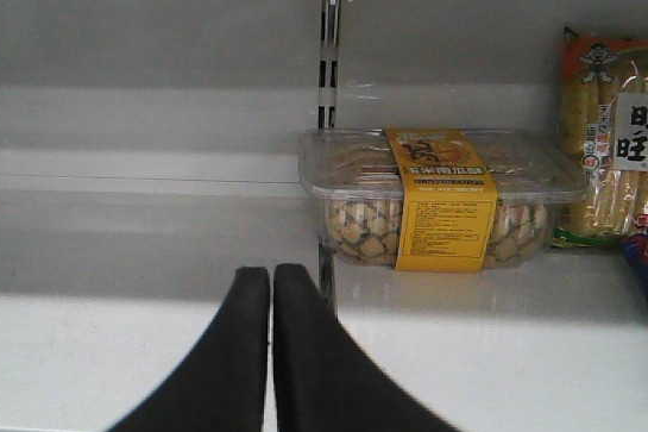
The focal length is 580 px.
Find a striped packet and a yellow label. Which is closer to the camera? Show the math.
Striped packet: at (606, 138), depth: about 52.4 cm
Yellow label: at (439, 199), depth: about 46.8 cm
Depths: 46.8 < 52.4
Closer to the camera: yellow label
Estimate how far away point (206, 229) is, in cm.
60.5
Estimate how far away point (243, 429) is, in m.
0.063
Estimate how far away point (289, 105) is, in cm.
62.6
